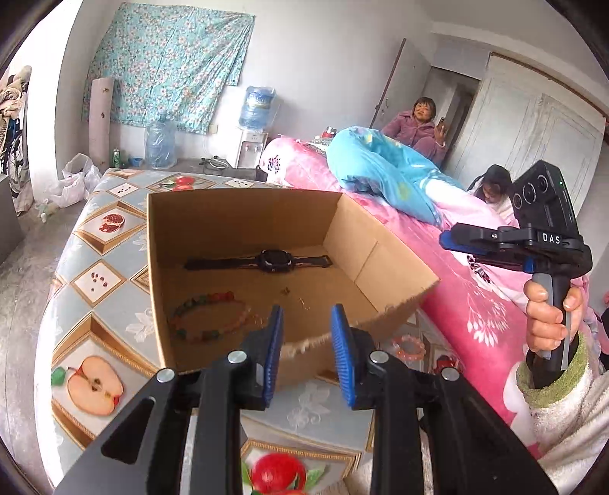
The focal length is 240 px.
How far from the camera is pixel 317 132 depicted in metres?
2.22

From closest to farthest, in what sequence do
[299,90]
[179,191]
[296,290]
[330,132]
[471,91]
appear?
[179,191] < [296,290] < [330,132] < [299,90] < [471,91]

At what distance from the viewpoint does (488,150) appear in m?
1.81

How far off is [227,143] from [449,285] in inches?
83.00

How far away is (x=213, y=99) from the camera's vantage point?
5.276ft

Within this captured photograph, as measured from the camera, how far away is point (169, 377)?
0.06 metres

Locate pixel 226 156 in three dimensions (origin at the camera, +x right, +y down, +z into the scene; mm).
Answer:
(-724, -862, 2017)

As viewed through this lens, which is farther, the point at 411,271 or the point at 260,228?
the point at 260,228

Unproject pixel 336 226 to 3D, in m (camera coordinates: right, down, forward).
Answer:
(0.055, -0.037, 0.408)

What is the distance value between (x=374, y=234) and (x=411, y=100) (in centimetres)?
293.1

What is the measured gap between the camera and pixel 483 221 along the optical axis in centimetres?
52.1

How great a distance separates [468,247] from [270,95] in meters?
1.99

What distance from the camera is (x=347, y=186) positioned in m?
0.63

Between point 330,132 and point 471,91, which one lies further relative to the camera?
point 471,91

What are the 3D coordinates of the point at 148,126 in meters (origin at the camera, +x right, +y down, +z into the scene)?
(-1.216, -0.967, 1.373)

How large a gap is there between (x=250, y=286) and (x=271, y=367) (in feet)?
0.79

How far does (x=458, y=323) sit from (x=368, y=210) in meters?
0.35

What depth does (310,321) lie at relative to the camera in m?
0.29

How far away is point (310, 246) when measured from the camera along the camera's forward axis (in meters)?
0.43

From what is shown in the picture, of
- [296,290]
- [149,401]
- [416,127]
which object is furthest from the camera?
[416,127]

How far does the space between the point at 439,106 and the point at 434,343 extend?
356.6cm

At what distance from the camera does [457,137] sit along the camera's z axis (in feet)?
7.11

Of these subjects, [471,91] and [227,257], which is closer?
[227,257]
